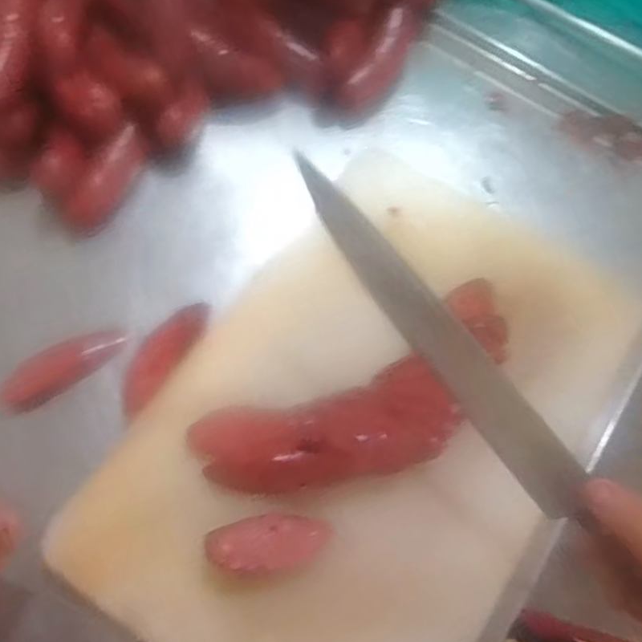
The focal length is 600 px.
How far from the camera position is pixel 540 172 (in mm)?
607

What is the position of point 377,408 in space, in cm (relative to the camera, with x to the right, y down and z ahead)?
(4.2, 6.4, 43.4)

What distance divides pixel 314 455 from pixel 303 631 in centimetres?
11.9

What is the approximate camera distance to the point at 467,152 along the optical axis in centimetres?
62.1

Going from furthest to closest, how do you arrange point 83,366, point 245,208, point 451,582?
point 245,208 → point 83,366 → point 451,582

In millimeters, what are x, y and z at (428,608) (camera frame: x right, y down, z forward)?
(77, 205, 411)

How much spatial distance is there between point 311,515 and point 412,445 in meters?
0.089

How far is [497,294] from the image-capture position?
20.49 inches

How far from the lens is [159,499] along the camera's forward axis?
0.430 metres

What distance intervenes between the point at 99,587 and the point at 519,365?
0.367 metres

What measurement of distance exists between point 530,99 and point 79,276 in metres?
0.480

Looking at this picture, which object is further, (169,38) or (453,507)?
(169,38)

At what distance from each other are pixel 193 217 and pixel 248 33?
174 mm

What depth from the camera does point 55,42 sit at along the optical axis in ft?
1.744

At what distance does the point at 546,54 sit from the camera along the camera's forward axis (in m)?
0.674

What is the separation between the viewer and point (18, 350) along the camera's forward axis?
1.719ft

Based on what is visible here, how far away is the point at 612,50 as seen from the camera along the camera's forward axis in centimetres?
64.5

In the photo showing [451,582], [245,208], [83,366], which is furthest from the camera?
[245,208]

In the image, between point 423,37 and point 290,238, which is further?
point 423,37

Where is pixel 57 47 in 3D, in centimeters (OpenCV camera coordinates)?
(-22.1, -22.9, 53.3)

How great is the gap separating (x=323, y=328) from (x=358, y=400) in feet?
0.254

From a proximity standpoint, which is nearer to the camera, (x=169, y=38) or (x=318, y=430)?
(x=318, y=430)

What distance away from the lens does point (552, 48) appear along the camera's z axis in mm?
671
